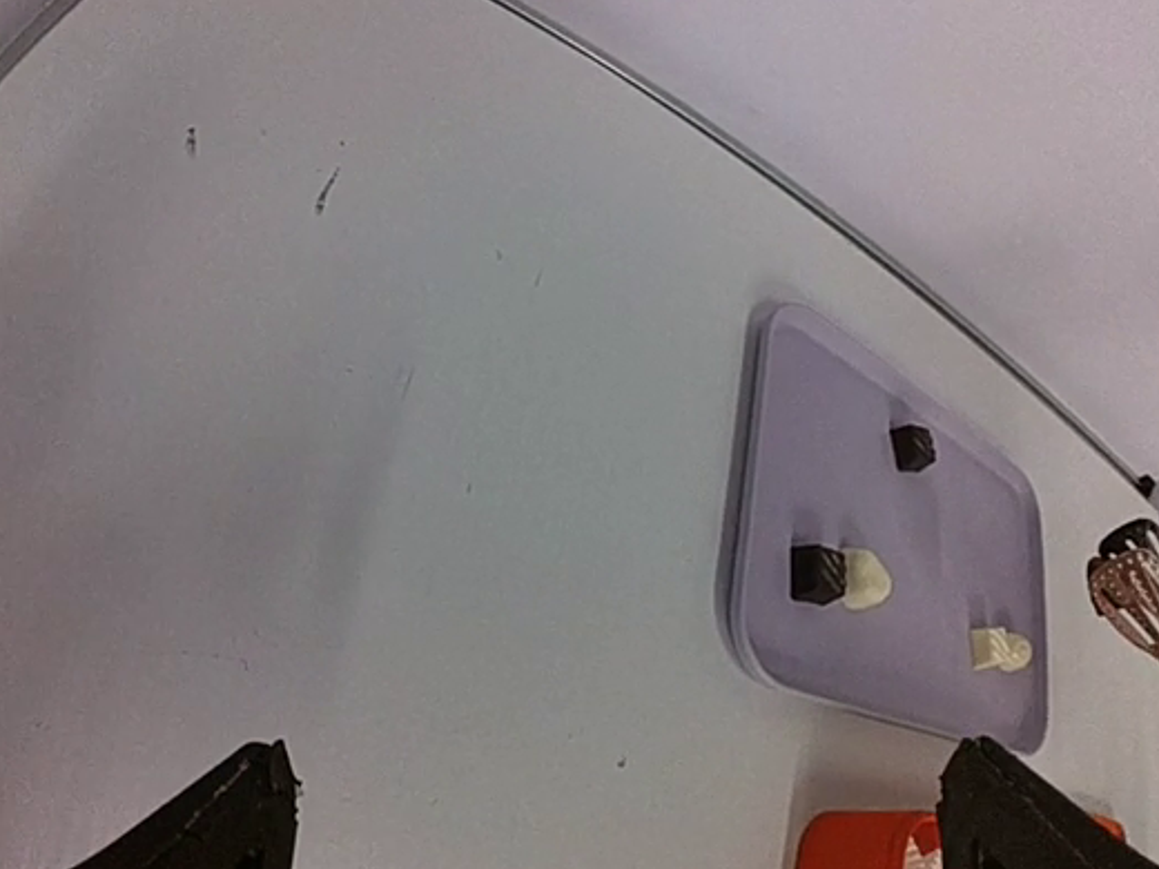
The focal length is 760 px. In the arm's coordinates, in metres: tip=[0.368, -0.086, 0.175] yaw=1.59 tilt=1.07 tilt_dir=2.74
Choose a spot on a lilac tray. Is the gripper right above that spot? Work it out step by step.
Lilac tray: pixel (955, 526)
Spot straight below the gripper: (310, 766)
Error right in the picture ≈ 0.384 m
Error up in the picture ≈ 0.151 m
Picture right, in the arm's axes = (cos(yaw), sin(yaw)) = (cos(1.59), sin(1.59)) = (-0.019, 1.000)
Picture up, in the arm's axes = (-sin(yaw), cos(yaw)) = (-1.000, -0.019)
Move = error right * picture right + error up * picture up = 0.384 * (-0.019, 1.000) + 0.151 * (-1.000, -0.019) = (-0.158, 0.381) m
Goal = tip + move = (0.368, -0.086) + (-0.158, 0.381) = (0.210, 0.295) m
Distance to move = sqrt((-0.158)^2 + 0.381^2) = 0.412 m
Lined up (within 0.02 m)? 0.412 >= 0.02, so no
